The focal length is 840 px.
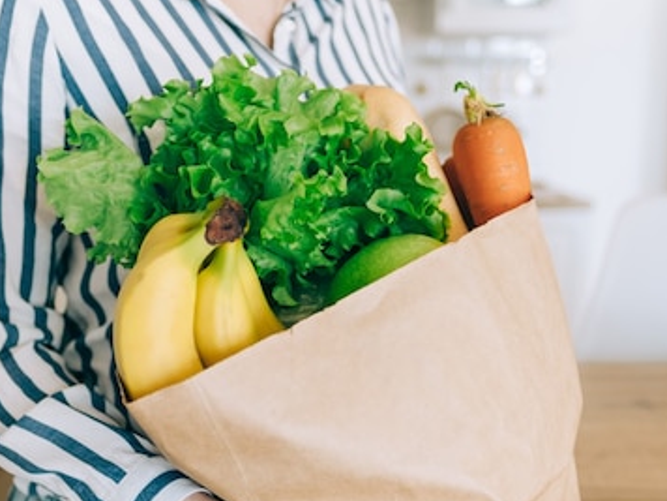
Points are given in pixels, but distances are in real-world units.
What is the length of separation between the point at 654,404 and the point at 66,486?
0.73m

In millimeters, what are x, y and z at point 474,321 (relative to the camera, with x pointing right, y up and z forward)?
(78, -39, 474)

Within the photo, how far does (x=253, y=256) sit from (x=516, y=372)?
17cm

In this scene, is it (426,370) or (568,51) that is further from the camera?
(568,51)

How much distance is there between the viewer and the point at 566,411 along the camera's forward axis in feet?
1.75

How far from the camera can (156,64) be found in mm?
750

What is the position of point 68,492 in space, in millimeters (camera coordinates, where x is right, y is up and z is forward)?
(-193, -176, 604)

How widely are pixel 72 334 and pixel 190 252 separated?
36 cm

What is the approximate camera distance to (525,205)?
0.55 m

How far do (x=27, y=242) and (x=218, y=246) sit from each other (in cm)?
29

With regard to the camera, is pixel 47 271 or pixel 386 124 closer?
pixel 386 124

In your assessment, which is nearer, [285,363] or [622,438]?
[285,363]

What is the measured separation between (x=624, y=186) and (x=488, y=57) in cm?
75

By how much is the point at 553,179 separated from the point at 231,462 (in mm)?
3132

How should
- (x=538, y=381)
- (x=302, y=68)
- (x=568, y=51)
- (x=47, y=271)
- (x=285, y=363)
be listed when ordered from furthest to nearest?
1. (x=568, y=51)
2. (x=302, y=68)
3. (x=47, y=271)
4. (x=538, y=381)
5. (x=285, y=363)

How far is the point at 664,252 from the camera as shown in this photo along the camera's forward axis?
1461 mm

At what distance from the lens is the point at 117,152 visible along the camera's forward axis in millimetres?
557

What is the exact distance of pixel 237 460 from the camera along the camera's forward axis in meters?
0.45

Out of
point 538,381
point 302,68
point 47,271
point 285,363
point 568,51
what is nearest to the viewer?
point 285,363

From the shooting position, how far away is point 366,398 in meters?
0.44

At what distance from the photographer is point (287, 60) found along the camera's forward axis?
0.88m

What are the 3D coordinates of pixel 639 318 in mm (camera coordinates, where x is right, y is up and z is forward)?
(506, -112, 1437)

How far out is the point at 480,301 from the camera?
0.48m
